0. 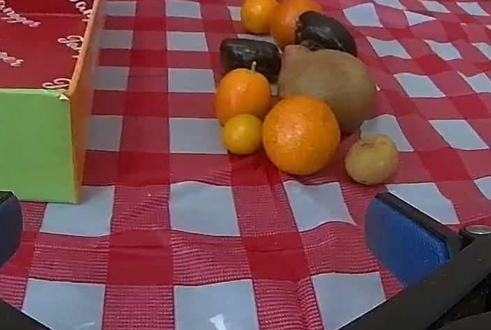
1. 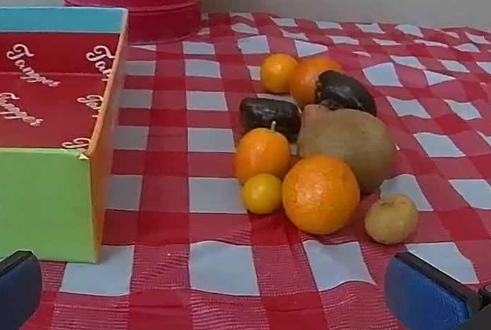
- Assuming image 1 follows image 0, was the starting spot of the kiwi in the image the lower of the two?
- No
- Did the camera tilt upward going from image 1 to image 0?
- No
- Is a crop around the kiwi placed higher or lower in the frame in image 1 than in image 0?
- Lower
